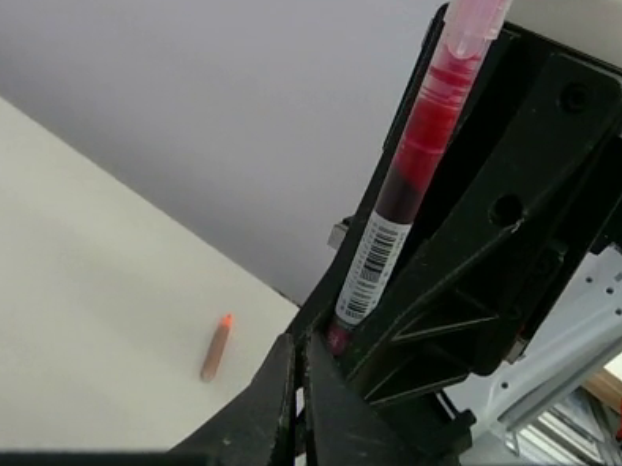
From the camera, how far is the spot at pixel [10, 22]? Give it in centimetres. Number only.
74.6
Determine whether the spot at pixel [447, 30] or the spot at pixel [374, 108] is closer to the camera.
spot at pixel [447, 30]
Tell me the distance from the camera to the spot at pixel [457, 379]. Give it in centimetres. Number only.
19.4
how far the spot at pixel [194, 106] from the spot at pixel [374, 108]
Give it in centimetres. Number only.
21.6
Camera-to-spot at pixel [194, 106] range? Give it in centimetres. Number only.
75.6
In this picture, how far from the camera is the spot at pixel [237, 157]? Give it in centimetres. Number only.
77.4
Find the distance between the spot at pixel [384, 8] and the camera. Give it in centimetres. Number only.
68.3
